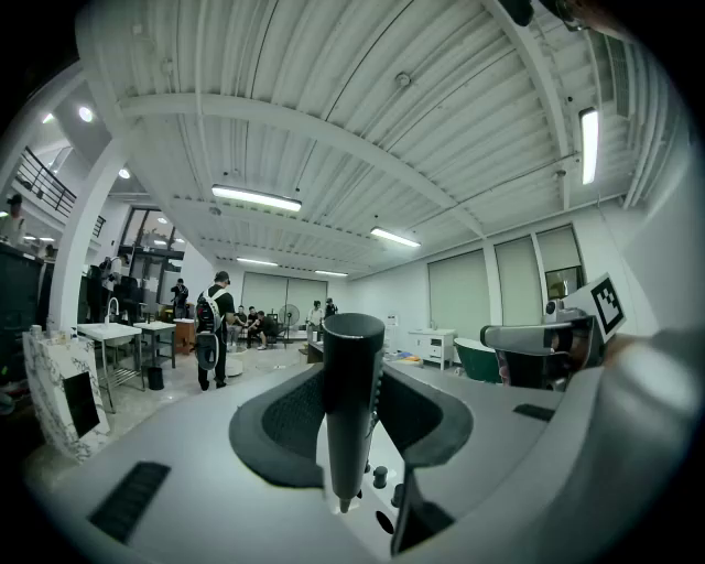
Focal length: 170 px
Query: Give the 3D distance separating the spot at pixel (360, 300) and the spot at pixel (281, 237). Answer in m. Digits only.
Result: 3.69
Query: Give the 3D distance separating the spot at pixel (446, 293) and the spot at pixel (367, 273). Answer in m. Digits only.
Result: 2.95
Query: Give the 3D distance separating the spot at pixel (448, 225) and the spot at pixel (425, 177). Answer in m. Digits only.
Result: 1.48
